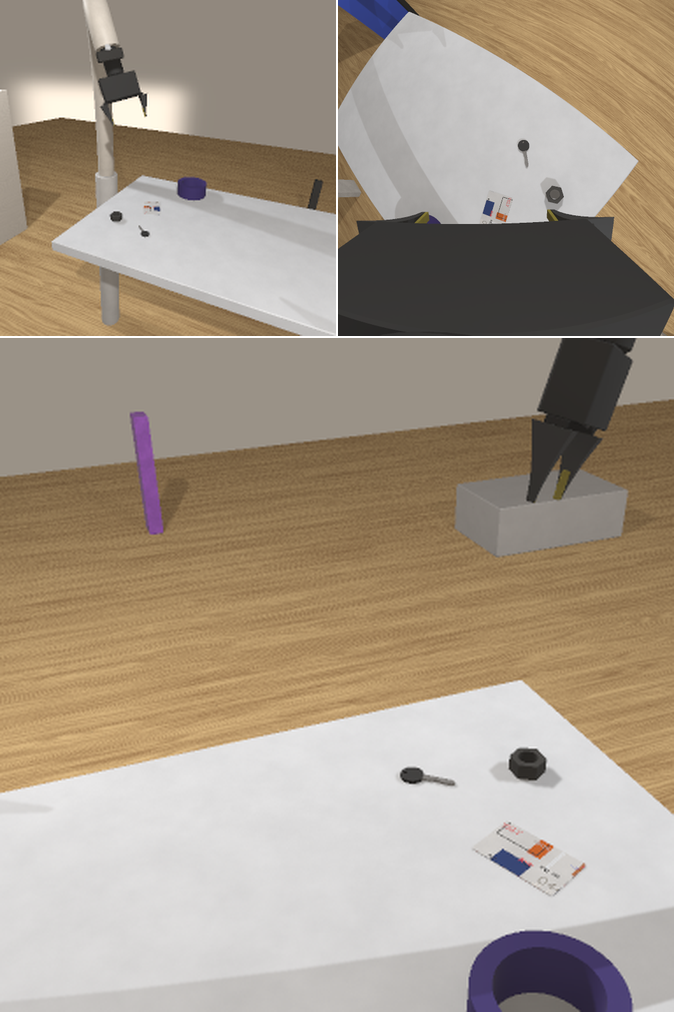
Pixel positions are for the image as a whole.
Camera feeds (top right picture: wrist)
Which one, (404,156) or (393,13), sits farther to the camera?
(393,13)

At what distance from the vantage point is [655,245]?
1.018 metres

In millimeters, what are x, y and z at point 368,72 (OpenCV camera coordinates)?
(-474, -329, 602)

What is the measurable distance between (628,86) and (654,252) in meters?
1.003

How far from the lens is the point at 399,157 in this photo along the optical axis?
1.745 feet

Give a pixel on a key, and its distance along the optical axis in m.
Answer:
(524, 149), 0.450 m

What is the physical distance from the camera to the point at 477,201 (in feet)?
1.542

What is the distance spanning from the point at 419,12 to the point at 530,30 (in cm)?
113.6

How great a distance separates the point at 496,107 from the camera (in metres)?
0.475

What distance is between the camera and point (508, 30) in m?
1.335

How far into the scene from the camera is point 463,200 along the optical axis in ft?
1.569

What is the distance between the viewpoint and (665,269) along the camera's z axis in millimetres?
983

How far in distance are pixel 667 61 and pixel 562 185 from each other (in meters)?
1.359

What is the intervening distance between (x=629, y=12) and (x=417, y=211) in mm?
1772

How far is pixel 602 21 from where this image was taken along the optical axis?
117.6cm

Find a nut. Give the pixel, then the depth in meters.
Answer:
(552, 199), 0.416 meters

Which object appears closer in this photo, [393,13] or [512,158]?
[512,158]

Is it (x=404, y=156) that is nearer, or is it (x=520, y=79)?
(x=520, y=79)

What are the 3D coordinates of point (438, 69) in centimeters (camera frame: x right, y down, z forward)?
(-17.9, -26.2, 52.4)

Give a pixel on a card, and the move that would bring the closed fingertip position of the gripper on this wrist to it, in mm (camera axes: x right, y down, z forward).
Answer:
(496,208), offset (-7, 52, 305)
